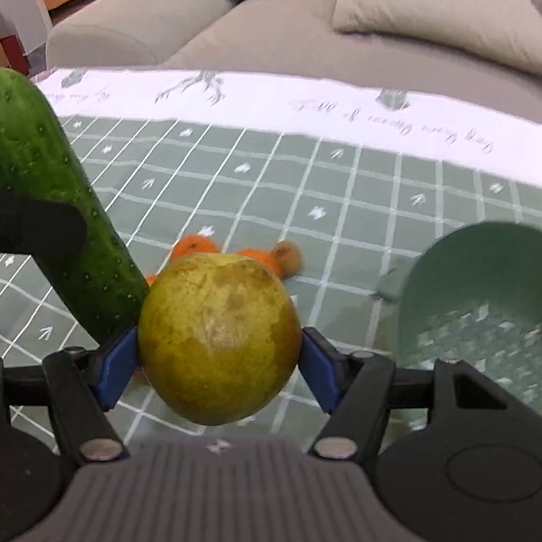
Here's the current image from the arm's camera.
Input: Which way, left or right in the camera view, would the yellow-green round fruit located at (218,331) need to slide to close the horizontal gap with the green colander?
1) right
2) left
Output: 1
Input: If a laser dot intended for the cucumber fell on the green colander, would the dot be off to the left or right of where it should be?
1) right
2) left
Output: 1
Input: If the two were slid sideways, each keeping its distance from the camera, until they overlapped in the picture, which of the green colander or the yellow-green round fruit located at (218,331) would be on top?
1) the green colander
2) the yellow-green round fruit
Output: 2
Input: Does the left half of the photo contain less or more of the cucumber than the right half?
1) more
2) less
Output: 1
